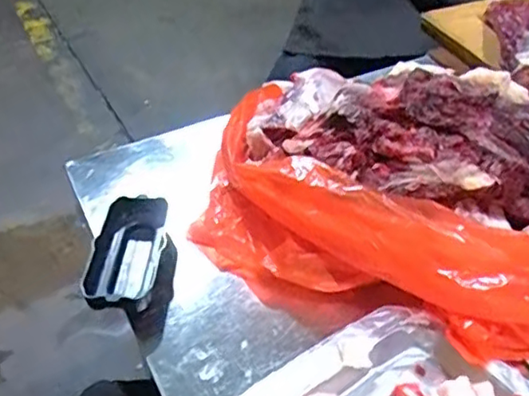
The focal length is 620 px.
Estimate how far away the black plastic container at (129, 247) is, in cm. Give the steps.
Opposite edges: (141, 196), (111, 307)
Physical size ≈ 9.0 cm
Size in pixels = sqrt((141 - 111)^2 + (307 - 196)^2) = 115 px
Depth = focal length * physical size / size in pixels = 620 * 9.0 / 115 = 48.5 cm
